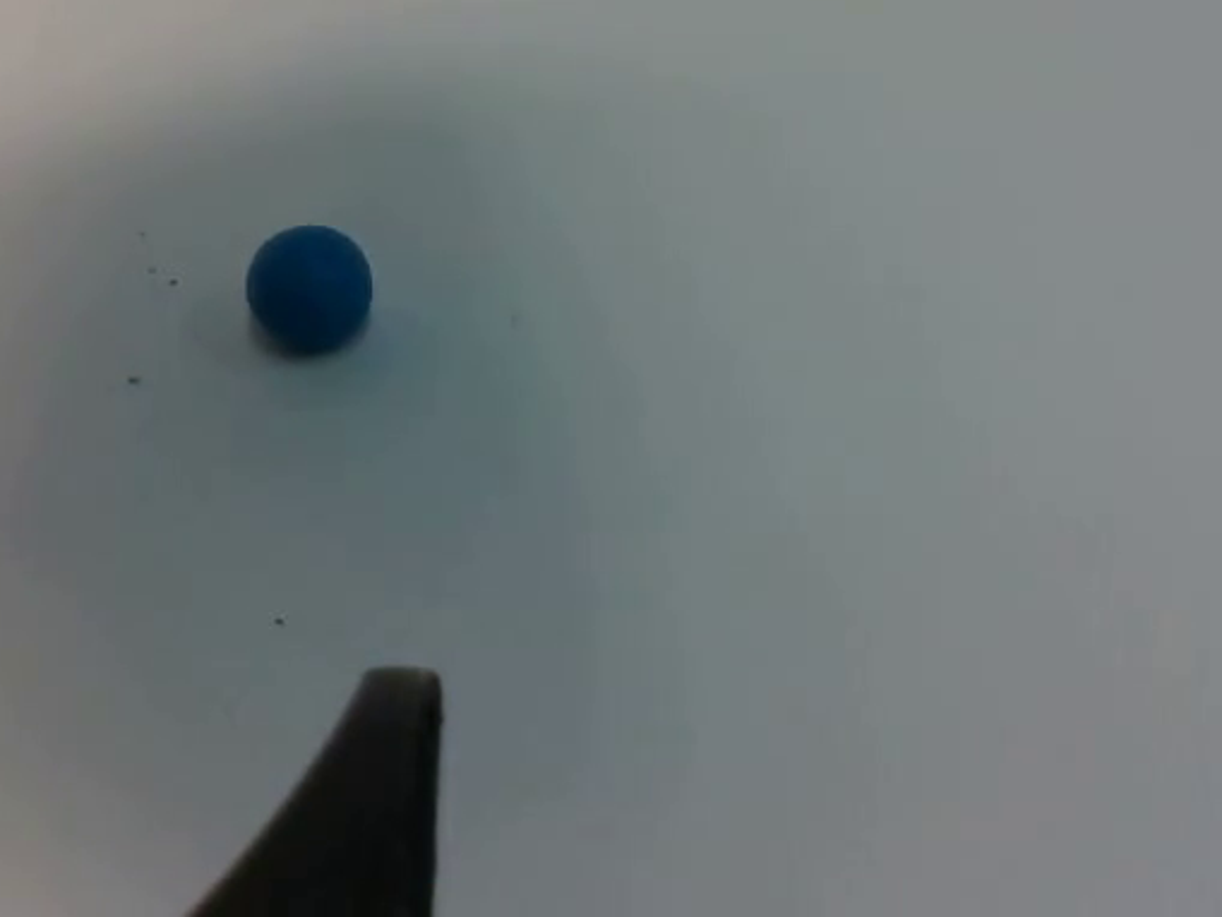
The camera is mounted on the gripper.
The estimated width of the ball is 0.04 m.
